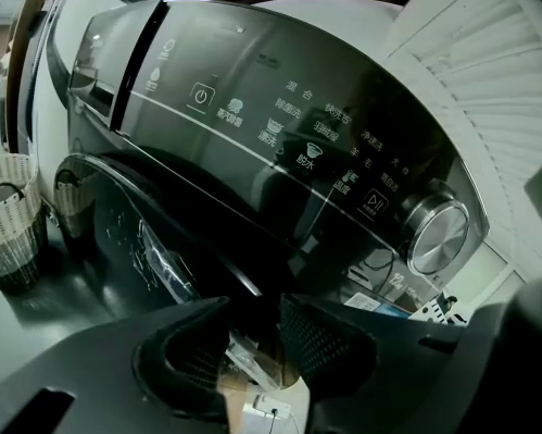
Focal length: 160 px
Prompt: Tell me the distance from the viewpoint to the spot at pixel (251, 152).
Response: 10.2 cm

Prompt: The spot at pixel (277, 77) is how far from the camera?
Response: 8.2 cm

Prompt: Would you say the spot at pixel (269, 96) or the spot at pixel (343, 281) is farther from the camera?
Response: the spot at pixel (343, 281)

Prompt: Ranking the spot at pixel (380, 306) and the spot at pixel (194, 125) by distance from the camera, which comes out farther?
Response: the spot at pixel (380, 306)

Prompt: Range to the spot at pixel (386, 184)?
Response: 9.8 cm

